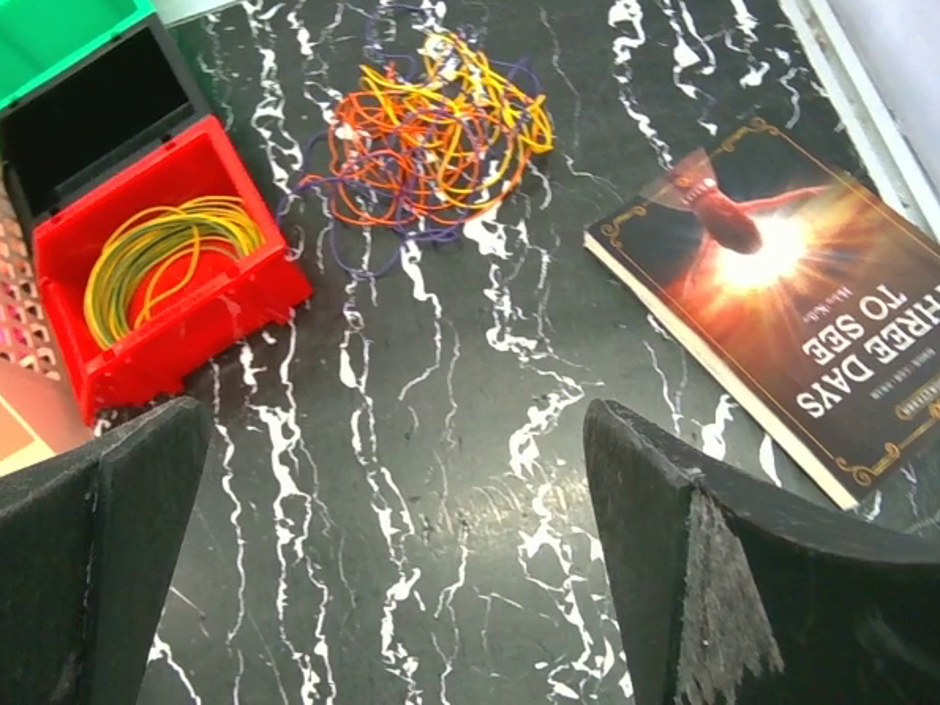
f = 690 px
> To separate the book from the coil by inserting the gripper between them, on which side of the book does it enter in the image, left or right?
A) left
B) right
A
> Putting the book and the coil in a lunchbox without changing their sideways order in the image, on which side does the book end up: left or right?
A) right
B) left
A
